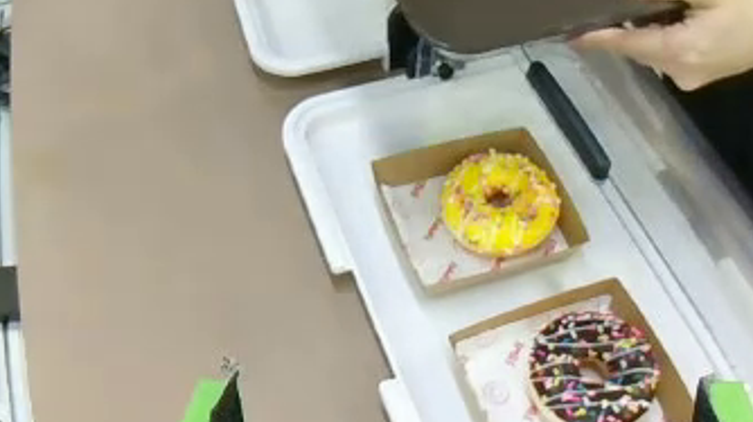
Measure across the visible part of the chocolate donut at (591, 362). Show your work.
Real size ≈ 9.1 cm
Opposite edges: (530, 374), (659, 374)
Size in pixels = 659 − 530 = 129 px
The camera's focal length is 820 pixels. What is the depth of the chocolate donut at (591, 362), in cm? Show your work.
Distance = focal length × real size / size in pixels = 820 × 9.1 / 129 = 57.8 cm
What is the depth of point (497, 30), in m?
0.51
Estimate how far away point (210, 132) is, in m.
0.72
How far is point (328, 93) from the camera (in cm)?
71.5
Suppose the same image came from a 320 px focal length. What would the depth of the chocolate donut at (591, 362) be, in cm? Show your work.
Distance = focal length × real size / size in pixels = 320 × 9.1 / 129 = 22.6 cm
